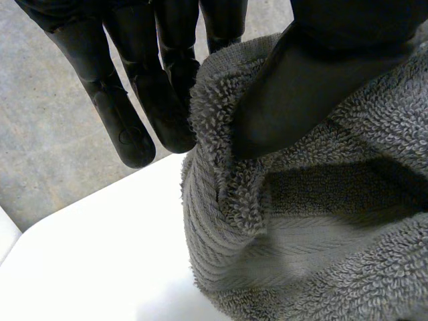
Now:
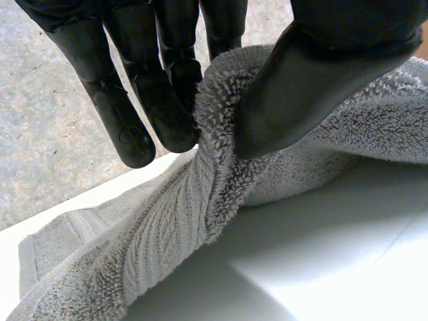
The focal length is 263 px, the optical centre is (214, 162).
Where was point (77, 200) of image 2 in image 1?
[172, 158]
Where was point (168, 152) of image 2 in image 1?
hidden
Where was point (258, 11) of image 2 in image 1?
out of view
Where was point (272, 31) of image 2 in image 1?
out of view
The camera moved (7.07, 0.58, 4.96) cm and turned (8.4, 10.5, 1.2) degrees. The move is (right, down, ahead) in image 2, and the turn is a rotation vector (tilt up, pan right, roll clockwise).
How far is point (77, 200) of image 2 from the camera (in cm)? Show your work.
Match in image 1: (172, 158)
Lens distortion: small
With the camera's turn undone = (172, 158) rotated by (-8.4, -10.5, -1.2) degrees = (120, 199)
Disparity in x = 120 − 77 = 43 px
Pixels from centre = 120 − 214 = -94 px
Depth = (focal length × move right − pixels from centre × move ahead) ÷ disparity = (263 × 7.07 − (-94) × 4.96) ÷ 43 = (1859.41 − (-466.24)) ÷ 43 = 2325.65 ÷ 43 = 54.1 cm
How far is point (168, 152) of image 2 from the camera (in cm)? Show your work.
Match in image 1: hidden, so can't triangulate
Depth ≈ 65.5 cm
